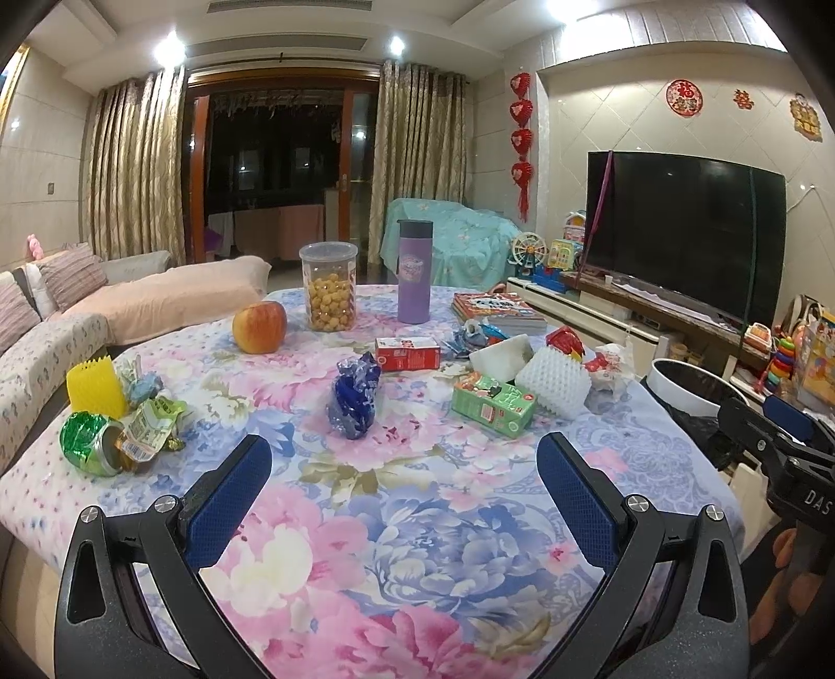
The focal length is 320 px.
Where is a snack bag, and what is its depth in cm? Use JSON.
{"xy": [152, 426], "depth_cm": 25.0}
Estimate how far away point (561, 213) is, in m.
1.941
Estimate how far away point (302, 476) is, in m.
0.253
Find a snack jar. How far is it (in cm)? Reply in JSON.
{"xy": [329, 288], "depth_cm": 53.7}
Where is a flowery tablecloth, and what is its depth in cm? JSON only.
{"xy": [418, 523], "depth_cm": 21.4}
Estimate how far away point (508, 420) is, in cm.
30.6
